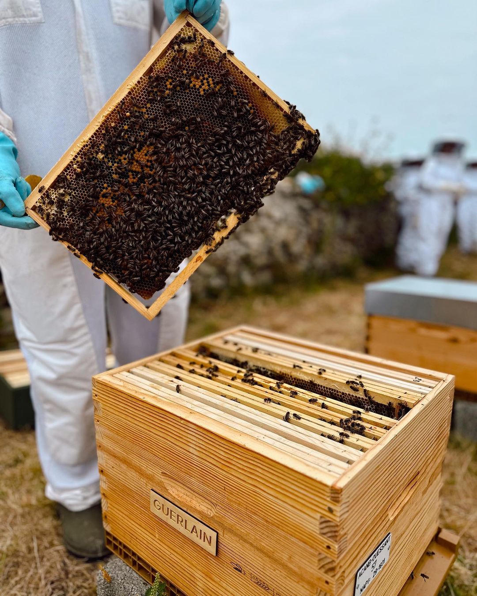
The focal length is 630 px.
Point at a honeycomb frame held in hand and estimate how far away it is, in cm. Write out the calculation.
Location: (109, 130)
Edge pixels: (66, 245), (257, 78)
Apparent size = sqrt((257 - 66)^2 + (245 - 78)^2) = 254 px
Physical size ≈ 43.4 cm
Depth = focal length * physical size / apparent size = 630 * 43.4 / 254 = 107.6 cm
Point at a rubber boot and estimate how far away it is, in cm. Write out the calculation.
Location: (83, 531)
Edge pixels: (58, 503), (98, 558)
Apparent size = sqrt((98 - 58)^2 + (558 - 503)^2) = 68 px
Physical size ≈ 13.7 cm
Depth = focal length * physical size / apparent size = 630 * 13.7 / 68 = 126.9 cm
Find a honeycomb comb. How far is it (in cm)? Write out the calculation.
Location: (169, 167)
Edge pixels: (83, 262), (253, 74)
Apparent size = sqrt((253 - 83)^2 + (262 - 74)^2) = 253 px
Physical size ≈ 44.0 cm
Depth = focal length * physical size / apparent size = 630 * 44.0 / 253 = 109.6 cm
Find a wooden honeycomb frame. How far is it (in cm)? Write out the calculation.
Location: (100, 120)
Edge pixels: (121, 296), (190, 15)
Apparent size = sqrt((190 - 121)^2 + (296 - 15)^2) = 289 px
Physical size ≈ 48.6 cm
Depth = focal length * physical size / apparent size = 630 * 48.6 / 289 = 105.9 cm
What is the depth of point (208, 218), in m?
1.100
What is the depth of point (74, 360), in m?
1.252
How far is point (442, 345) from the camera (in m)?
1.626
